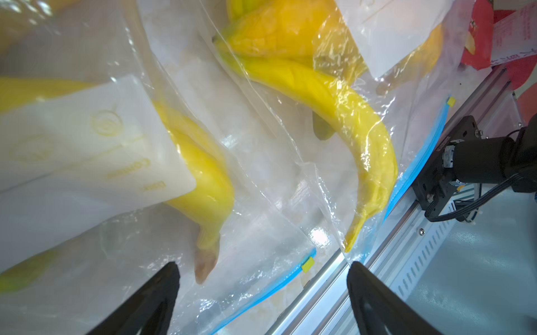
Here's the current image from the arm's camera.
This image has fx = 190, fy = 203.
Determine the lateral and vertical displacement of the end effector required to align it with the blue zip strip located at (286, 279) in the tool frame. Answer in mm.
Right 22 mm and down 98 mm
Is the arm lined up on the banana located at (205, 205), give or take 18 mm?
No
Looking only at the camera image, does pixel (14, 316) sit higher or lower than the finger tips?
Lower
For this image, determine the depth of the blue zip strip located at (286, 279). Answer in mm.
192 mm
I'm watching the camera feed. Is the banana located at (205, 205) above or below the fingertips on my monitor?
Above
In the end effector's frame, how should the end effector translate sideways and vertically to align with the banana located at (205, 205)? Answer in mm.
Left 32 mm and up 23 mm
